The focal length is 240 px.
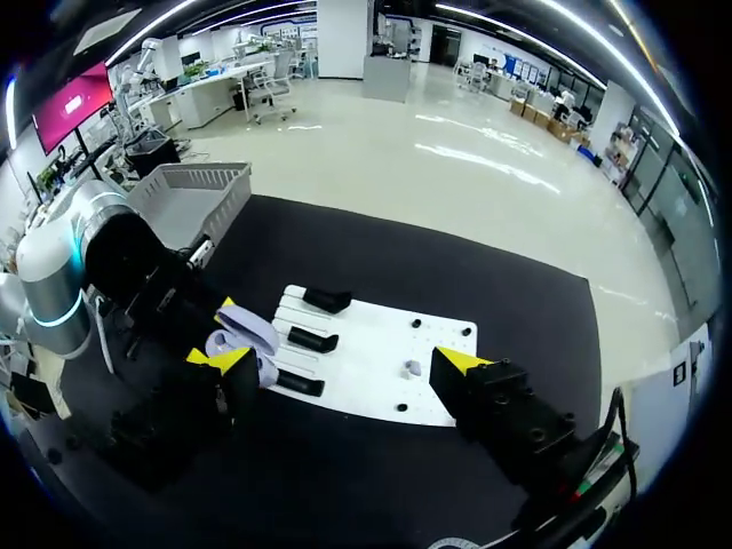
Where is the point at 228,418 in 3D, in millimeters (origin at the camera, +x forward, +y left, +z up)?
(64, 43, -53)

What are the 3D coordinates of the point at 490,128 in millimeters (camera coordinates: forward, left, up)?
(2729, -2043, 2056)

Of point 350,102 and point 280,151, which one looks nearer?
point 280,151

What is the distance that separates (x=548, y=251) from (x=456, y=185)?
0.92 m

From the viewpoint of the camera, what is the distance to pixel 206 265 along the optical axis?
0.38m

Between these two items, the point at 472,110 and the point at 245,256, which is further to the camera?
the point at 472,110

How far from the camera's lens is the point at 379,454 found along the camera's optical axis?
23.2cm

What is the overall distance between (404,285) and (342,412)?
0.690 ft

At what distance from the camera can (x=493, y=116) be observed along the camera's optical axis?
3191 millimetres

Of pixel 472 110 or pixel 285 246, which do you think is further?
pixel 472 110

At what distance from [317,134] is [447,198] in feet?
4.99

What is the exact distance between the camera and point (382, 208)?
5.242 feet

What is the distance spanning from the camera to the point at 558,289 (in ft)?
1.23

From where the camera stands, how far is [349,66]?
11.986 feet

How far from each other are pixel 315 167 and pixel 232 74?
197.7 cm

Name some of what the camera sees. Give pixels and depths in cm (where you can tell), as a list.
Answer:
- small pale earbud [413,370]: 26.7 cm
- case [247,339]
- white board [378,343]: 31.4 cm

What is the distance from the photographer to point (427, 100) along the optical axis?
10.680ft

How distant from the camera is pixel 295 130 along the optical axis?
233.2 centimetres
